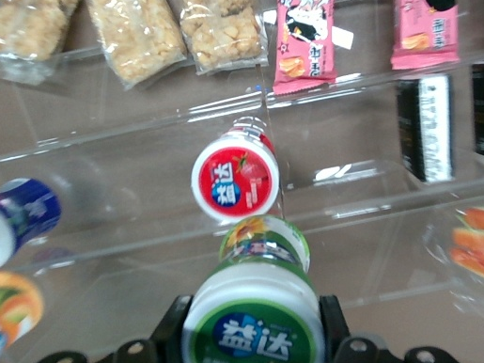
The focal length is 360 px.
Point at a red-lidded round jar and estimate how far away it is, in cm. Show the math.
Location: (234, 177)
Edge pixels: (191, 189), (275, 161)
Size in the image = √((275 − 191)² + (189 − 161)²) = 89 px
Physical size ≈ 5.5 cm
Distance = focal length × physical size / size in the image = 360 × 5.5 / 89 = 22.2 cm
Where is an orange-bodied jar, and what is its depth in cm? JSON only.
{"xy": [7, 306], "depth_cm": 23.3}
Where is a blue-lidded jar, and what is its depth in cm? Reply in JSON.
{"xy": [13, 219], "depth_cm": 24.9}
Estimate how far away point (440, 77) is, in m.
0.240
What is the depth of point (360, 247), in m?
0.416
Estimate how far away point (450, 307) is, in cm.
44.1
